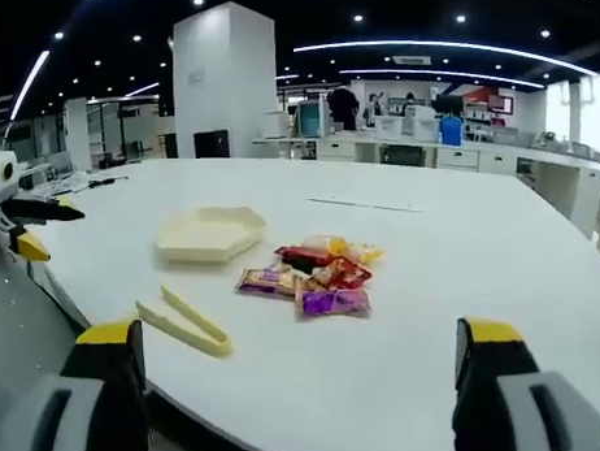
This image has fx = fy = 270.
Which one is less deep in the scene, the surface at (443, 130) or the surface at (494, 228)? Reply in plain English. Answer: The surface at (494, 228) is in front.
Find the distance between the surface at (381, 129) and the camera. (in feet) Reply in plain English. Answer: Its depth is about 7.7 ft.
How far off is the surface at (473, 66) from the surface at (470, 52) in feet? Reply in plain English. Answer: I'd say 1.6 ft.
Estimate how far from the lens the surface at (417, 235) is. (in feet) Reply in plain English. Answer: 1.6 ft, roughly.
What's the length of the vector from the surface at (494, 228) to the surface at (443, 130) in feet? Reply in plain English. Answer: Approximately 6.9 ft.
